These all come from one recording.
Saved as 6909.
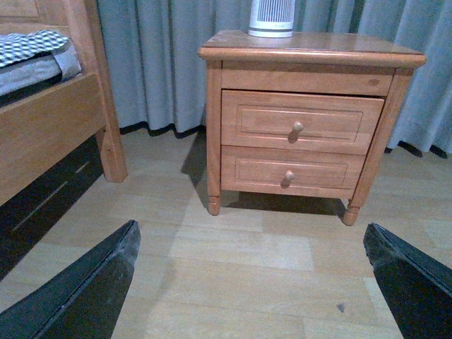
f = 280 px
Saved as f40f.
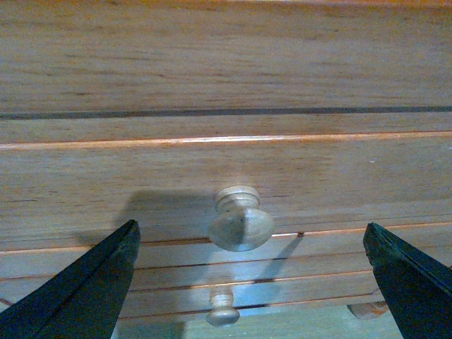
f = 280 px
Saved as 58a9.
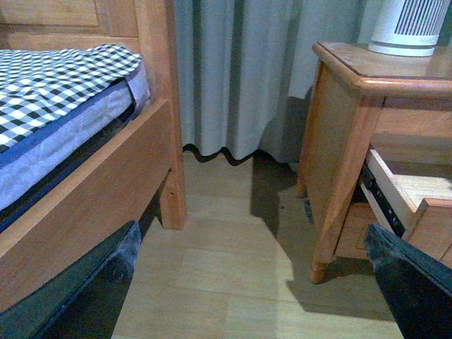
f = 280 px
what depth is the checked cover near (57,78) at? 36.3 cm
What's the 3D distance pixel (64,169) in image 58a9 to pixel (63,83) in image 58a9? 11.0 cm
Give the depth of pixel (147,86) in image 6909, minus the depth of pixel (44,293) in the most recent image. 109.1 cm
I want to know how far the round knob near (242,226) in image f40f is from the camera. 9.4 cm
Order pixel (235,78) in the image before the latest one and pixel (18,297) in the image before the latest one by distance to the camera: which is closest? pixel (235,78) in the image before the latest one
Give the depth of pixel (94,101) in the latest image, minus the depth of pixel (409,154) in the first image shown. -88.5 cm
